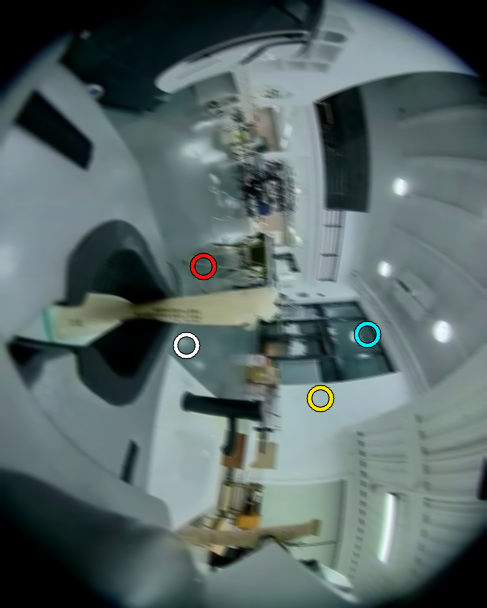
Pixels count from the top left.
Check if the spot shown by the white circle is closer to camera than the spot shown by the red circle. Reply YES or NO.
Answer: YES
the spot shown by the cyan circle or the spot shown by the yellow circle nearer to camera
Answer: the spot shown by the yellow circle
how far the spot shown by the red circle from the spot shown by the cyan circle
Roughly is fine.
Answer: 6.1 meters
